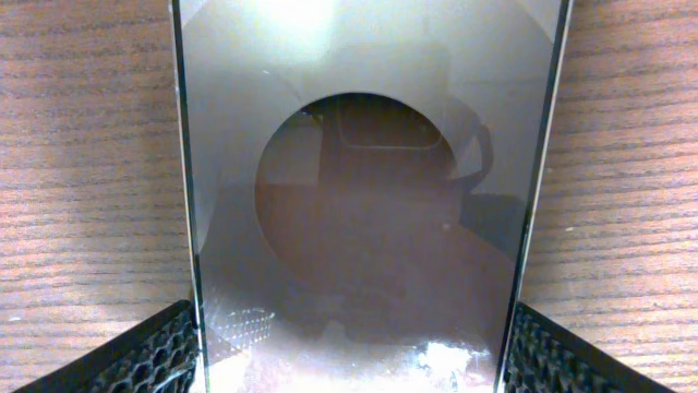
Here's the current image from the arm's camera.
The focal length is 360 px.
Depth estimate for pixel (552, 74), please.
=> ~76 mm
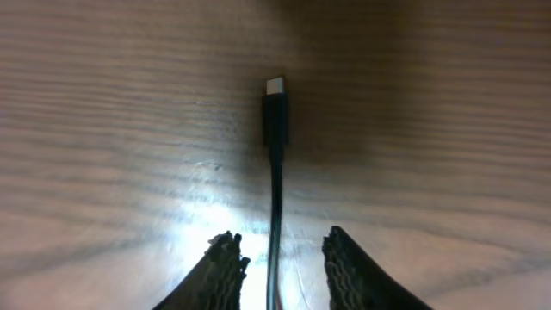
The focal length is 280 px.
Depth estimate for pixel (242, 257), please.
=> ~135 mm
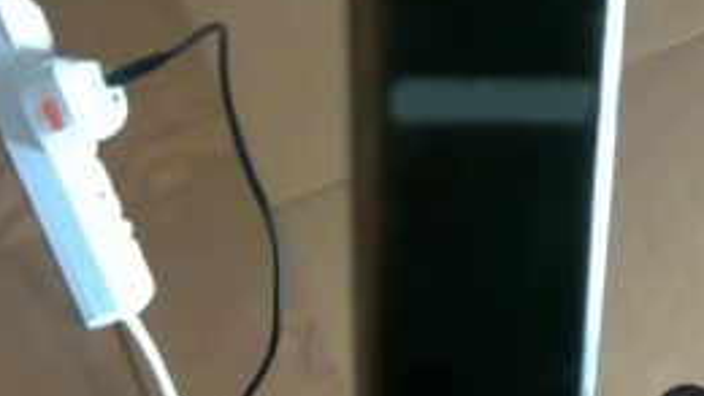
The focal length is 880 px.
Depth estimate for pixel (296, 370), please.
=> ~849 mm
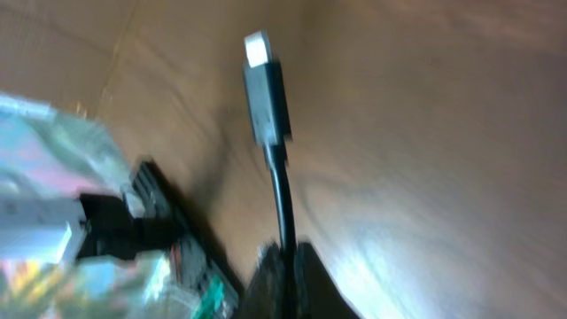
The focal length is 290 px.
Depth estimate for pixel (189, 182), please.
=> ~496 mm
